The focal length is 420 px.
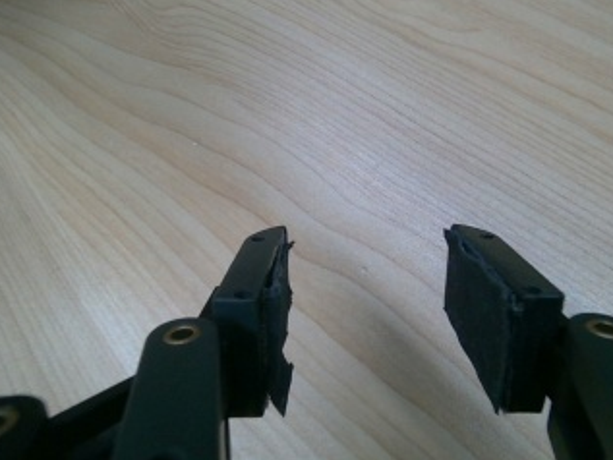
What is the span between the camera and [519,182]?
0.15 m

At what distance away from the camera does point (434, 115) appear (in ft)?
0.54

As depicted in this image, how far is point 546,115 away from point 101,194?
0.18m

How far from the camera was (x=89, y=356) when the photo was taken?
0.15 m

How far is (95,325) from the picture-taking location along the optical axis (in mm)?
155

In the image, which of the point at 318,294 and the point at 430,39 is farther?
the point at 430,39

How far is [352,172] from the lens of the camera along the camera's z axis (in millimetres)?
161

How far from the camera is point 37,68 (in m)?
0.23

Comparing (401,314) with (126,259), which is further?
(126,259)

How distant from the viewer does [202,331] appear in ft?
0.23

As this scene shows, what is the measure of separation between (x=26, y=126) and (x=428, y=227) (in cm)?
19.2

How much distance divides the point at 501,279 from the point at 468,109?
111 millimetres

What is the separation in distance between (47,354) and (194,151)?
0.305ft

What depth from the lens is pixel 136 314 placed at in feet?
0.51

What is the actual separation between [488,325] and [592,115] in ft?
0.40

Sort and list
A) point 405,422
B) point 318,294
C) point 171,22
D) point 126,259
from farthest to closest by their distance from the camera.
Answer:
point 171,22 → point 126,259 → point 318,294 → point 405,422

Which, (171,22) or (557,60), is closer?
(557,60)

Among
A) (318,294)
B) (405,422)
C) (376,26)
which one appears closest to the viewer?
(405,422)

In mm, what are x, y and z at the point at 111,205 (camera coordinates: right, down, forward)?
(-79, -10, 177)

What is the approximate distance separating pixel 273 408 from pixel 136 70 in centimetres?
17.1

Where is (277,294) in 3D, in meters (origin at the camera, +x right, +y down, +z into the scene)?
(-0.005, 0.012, 0.081)

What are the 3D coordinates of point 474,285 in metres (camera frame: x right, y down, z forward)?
(0.035, 0.011, 0.084)

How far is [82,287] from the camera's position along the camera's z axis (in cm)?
16.3
